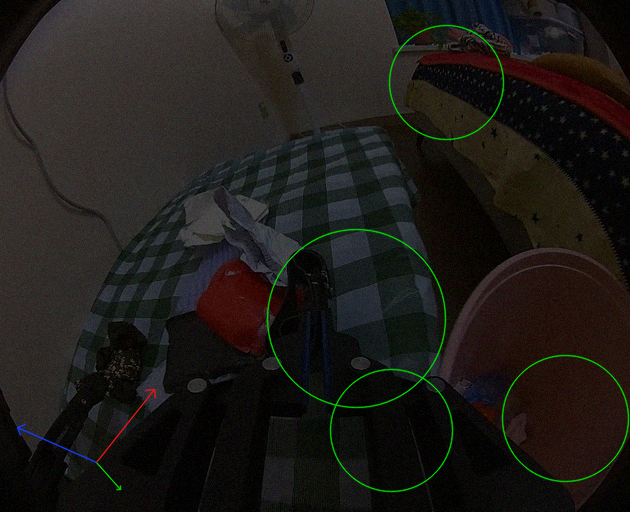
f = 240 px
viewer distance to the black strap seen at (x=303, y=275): 14.3 centimetres
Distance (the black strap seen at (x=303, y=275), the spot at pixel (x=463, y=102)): 57.7 centimetres
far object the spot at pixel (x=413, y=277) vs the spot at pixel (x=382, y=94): the spot at pixel (x=382, y=94)
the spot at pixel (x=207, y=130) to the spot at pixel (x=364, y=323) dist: 75.5 centimetres
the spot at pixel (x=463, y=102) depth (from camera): 39.7 centimetres
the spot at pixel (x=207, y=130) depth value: 63.3 centimetres
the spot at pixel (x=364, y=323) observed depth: 15.0 centimetres
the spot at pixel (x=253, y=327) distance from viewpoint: 14.4 centimetres
